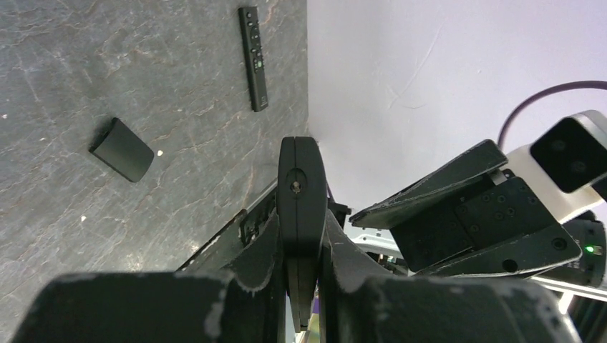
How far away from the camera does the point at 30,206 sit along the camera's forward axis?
223mm

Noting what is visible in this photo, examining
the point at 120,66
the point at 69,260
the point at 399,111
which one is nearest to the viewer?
the point at 69,260

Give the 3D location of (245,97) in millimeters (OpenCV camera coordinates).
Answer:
(-98, -115, 478)

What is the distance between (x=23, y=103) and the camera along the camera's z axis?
0.211 m

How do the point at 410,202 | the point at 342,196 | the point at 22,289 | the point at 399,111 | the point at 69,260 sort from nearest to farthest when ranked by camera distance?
the point at 410,202
the point at 22,289
the point at 69,260
the point at 399,111
the point at 342,196

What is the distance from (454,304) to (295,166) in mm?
63

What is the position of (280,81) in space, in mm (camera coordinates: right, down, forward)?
(-53, -172, 584)

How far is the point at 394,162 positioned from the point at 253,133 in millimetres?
423

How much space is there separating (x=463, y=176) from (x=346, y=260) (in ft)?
0.529

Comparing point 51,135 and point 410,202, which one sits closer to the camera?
point 410,202

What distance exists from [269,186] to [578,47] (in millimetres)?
640

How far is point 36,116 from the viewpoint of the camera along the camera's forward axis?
219 millimetres

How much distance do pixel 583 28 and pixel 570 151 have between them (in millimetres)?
551

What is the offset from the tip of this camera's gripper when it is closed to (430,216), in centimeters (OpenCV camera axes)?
(9.5, 1.5, 8.5)

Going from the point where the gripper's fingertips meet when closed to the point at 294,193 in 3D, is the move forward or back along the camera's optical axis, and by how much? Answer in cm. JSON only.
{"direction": "back", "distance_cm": 5.9}

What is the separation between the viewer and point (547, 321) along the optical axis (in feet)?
0.103

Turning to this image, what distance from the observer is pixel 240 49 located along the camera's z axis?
45.0 centimetres

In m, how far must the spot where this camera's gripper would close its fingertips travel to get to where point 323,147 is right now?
0.706

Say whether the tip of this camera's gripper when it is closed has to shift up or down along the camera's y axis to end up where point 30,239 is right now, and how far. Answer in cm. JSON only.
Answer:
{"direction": "down", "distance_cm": 3.1}

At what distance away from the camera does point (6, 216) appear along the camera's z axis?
0.692 feet

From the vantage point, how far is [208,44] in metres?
0.381

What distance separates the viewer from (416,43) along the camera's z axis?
0.666 meters

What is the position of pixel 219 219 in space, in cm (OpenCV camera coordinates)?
(-13.1, 7.0, 45.3)

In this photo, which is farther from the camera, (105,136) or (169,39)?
(169,39)

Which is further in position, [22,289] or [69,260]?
[69,260]

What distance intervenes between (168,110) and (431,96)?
1.891 ft

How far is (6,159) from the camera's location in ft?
0.678
